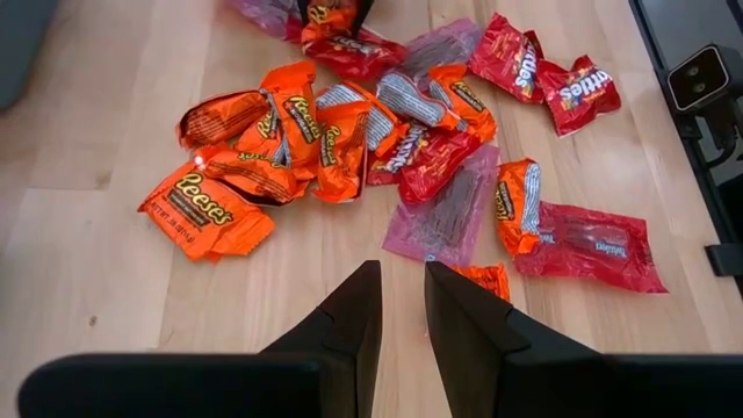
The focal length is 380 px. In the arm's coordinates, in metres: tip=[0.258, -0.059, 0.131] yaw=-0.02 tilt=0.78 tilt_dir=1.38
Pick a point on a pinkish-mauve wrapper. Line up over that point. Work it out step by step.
Pinkish-mauve wrapper: at (411, 243)
Where the gripper would land: (354, 331)
Offset right in the image: about 0.038 m
Offset up in the image: about 0.061 m
Image right, in the arm's axes = (cos(yaw), sin(yaw)) = (cos(-0.02), sin(-0.02)) = (1.000, -0.020)
Image up, in the arm's axes = (-sin(yaw), cos(yaw)) = (0.020, 1.000)
Move = offset right * image right + offset up * image up = 0.038 * (1.000, -0.020) + 0.061 * (0.020, 1.000) = (0.039, 0.060) m
New position = tip + move = (0.258, -0.059) + (0.039, 0.060) = (0.297, 0.001) m
Length of the move = sqrt(0.039^2 + 0.060^2) = 0.072 m
Already lined up (within 0.02 m)? 0.072 >= 0.02, so no
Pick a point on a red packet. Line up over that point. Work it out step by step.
Red packet: at (582, 93)
Where the gripper would land: (354, 331)
Offset right in the image: about 0.187 m
Offset up in the image: about 0.196 m
Image right, in the arm's axes = (cos(yaw), sin(yaw)) = (cos(-0.02), sin(-0.02)) = (1.000, -0.020)
Image up, in the arm's axes = (-sin(yaw), cos(yaw)) = (0.020, 1.000)
Move = offset right * image right + offset up * image up = 0.187 * (1.000, -0.020) + 0.196 * (0.020, 1.000) = (0.191, 0.192) m
New position = tip + move = (0.258, -0.059) + (0.191, 0.192) = (0.449, 0.133) m
Length of the move = sqrt(0.191^2 + 0.192^2) = 0.271 m
Already lined up (within 0.02 m)? 0.271 >= 0.02, so no
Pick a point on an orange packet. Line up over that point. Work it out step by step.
Orange packet: at (517, 187)
Where the gripper would land: (354, 331)
Offset right in the image: about 0.112 m
Offset up in the image: about 0.099 m
Image right, in the arm's axes = (cos(yaw), sin(yaw)) = (cos(-0.02), sin(-0.02)) = (1.000, -0.020)
Image up, in the arm's axes = (-sin(yaw), cos(yaw)) = (0.020, 1.000)
Move = offset right * image right + offset up * image up = 0.112 * (1.000, -0.020) + 0.099 * (0.020, 1.000) = (0.114, 0.097) m
New position = tip + move = (0.258, -0.059) + (0.114, 0.097) = (0.372, 0.038) m
Length of the move = sqrt(0.114^2 + 0.097^2) = 0.150 m
Already lined up (within 0.02 m)? 0.150 >= 0.02, so no
